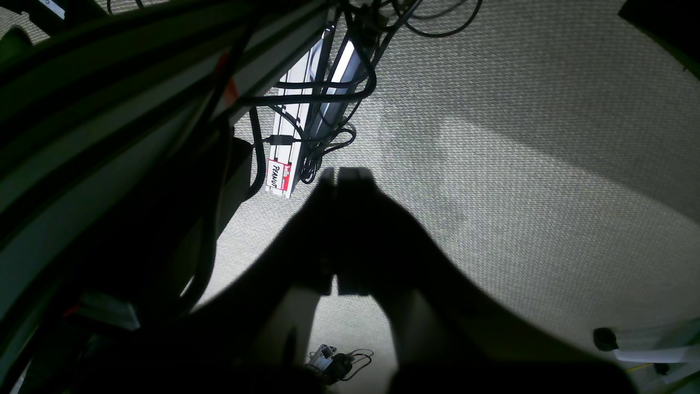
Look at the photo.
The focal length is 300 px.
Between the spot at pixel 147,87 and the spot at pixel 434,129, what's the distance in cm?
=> roughly 49.0 centimeters
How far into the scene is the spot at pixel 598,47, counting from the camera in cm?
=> roughly 43.2 centimeters
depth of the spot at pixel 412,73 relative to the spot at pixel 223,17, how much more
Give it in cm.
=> roughly 32.5 centimeters
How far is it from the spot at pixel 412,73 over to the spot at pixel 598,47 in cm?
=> roughly 26.8 centimeters
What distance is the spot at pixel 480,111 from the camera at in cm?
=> roughly 51.1 centimeters
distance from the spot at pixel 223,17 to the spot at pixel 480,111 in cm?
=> roughly 45.7 centimeters
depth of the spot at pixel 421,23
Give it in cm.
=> roughly 44.3 centimeters
